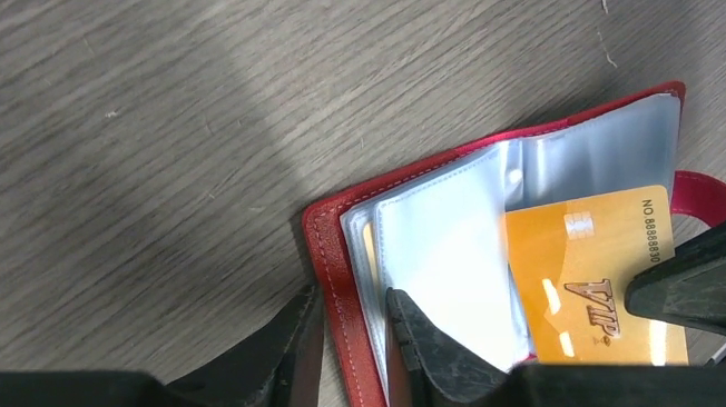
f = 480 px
Distance from the fingertips to the orange-yellow credit card near (584,241): 9 centimetres.
